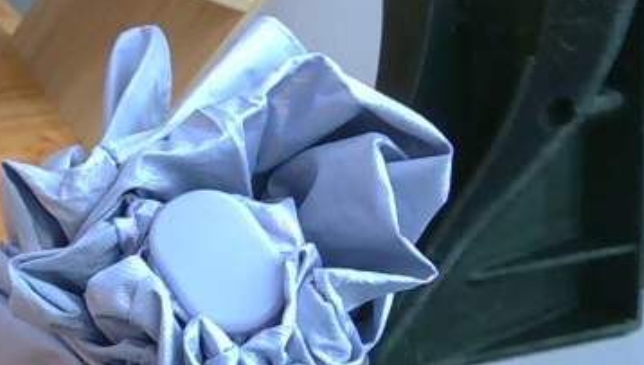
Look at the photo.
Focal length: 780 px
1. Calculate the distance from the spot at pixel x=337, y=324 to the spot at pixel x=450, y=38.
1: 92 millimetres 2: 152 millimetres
2
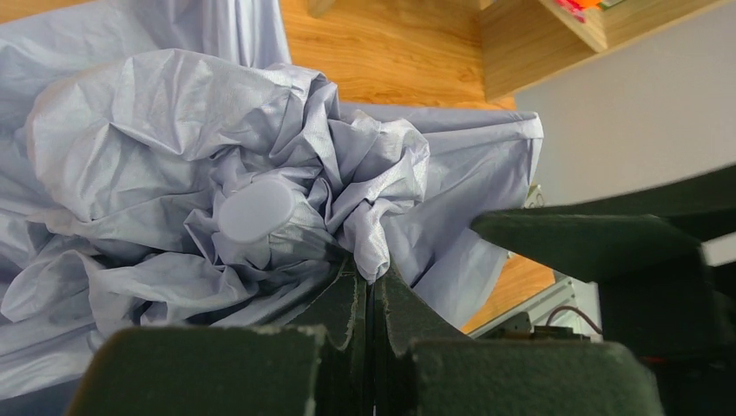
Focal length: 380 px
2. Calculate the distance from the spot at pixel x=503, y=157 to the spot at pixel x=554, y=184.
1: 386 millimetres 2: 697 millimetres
2
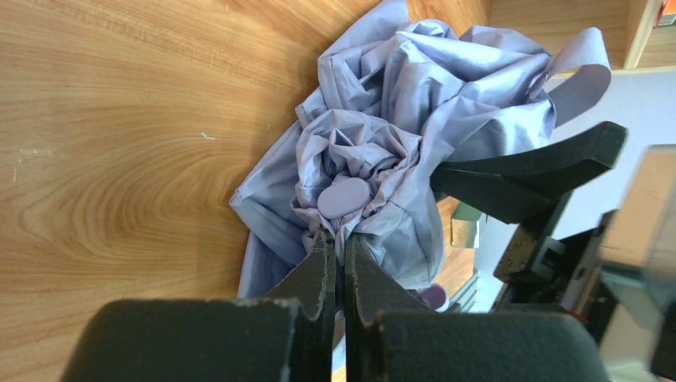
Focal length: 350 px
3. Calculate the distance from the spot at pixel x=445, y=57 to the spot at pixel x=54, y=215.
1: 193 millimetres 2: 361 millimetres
1
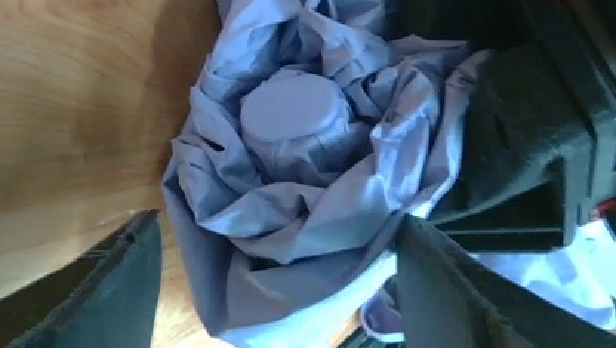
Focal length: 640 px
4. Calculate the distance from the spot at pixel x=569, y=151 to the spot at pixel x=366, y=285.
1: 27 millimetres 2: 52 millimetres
2
